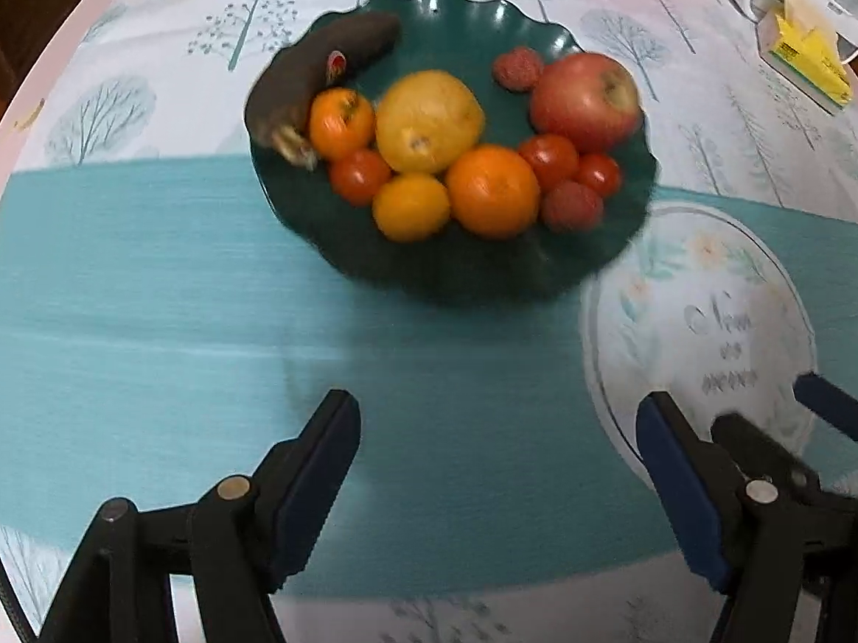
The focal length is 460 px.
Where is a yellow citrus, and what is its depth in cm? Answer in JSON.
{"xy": [429, 121], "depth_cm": 20.3}
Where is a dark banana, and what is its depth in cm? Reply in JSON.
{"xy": [319, 74], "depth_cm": 21.3}
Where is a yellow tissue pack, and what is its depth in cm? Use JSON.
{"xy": [808, 65], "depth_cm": 41.2}
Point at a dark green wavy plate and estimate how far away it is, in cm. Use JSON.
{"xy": [451, 261], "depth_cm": 21.7}
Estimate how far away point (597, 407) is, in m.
0.223
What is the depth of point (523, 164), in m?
0.221
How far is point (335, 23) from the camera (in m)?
0.234
